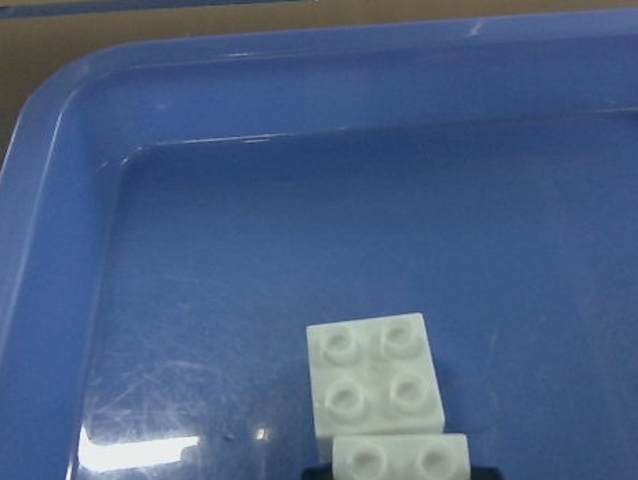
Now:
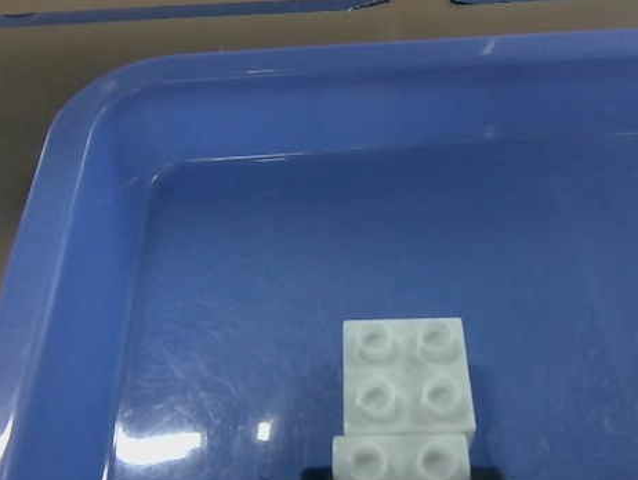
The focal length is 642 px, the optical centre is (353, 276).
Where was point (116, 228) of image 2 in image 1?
[87, 209]
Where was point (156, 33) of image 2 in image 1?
[129, 24]
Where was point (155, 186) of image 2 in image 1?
[126, 169]
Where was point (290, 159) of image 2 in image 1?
[257, 142]
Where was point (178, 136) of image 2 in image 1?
[148, 120]
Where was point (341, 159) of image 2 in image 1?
[307, 141]
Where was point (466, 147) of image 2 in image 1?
[427, 128]
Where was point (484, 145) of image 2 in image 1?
[444, 126]
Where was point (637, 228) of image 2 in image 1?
[589, 202]
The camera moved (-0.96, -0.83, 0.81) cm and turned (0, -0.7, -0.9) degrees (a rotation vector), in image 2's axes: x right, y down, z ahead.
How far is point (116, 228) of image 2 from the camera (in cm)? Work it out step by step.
In image 1: (87, 209)
Lens distortion: small
With the camera's turn undone = (87, 209) rotated by (0, 0.7, 0.9) degrees = (97, 205)
Shift in y = 205 - 228 = -23 px
Pixels from centre = 205 - 276 = -71 px
Depth = (focal length × move down - pixels from centre × move ahead) / shift = (642 × (-0.83) - (-71) × 0.81) / (-23) = (-532.86 - (-57.51)) / (-23) = -475.35 / (-23) = 20.7 cm
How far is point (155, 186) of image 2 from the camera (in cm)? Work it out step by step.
In image 1: (126, 169)
Lens distortion: small
With the camera's turn undone = (126, 169) rotated by (0, 0.7, 0.9) degrees = (136, 166)
Shift in y = 166 - 186 = -20 px
Pixels from centre = 166 - 276 = -110 px
Depth = (focal length × move down - pixels from centre × move ahead) / shift = (642 × (-0.83) - (-110) × 0.81) / (-20) = (-532.86 - (-89.1)) / (-20) = -443.76 / (-20) = 22.2 cm
